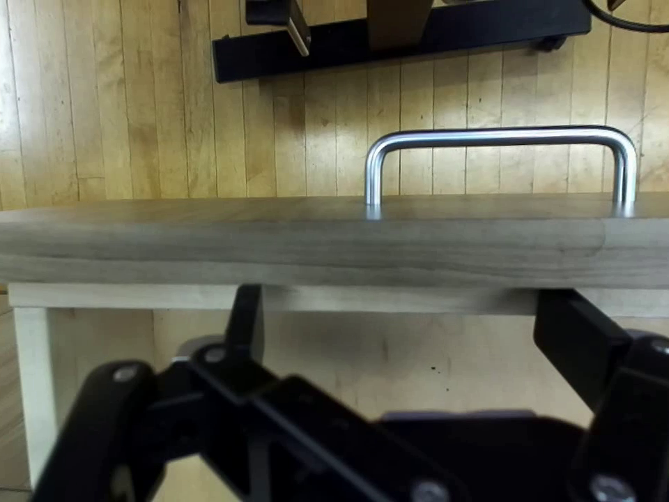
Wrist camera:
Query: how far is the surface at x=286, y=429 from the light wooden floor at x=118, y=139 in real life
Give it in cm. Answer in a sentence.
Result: Going straight from the light wooden floor at x=118, y=139 to the surface at x=286, y=429 covers 100.9 centimetres.
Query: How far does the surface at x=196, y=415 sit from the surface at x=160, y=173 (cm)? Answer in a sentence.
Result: Between the surface at x=160, y=173 and the surface at x=196, y=415, the distance is 92.5 centimetres.
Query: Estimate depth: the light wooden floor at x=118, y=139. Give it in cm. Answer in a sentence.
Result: The picture puts the light wooden floor at x=118, y=139 at a depth of 97.2 centimetres.
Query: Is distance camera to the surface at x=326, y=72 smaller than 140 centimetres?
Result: Yes.
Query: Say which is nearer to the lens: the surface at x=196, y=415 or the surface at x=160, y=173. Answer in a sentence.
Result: Comparing how far the surface at x=196, y=415 and the surface at x=160, y=173 are from the camera, the nearer is the surface at x=196, y=415.
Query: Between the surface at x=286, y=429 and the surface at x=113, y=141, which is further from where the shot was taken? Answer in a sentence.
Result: Of the surface at x=113, y=141 and the surface at x=286, y=429, the more remote from the camera is the surface at x=113, y=141.
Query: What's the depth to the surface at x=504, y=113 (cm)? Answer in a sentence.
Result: Along the camera's viewing axis, the surface at x=504, y=113 is 91.6 centimetres out.
